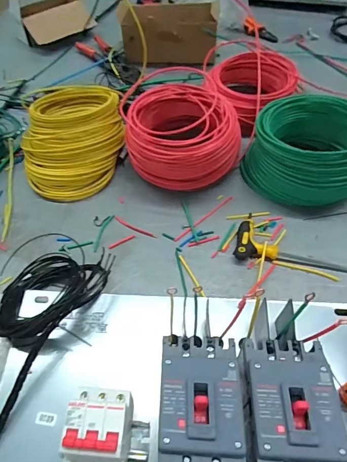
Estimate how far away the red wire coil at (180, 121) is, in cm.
61.1
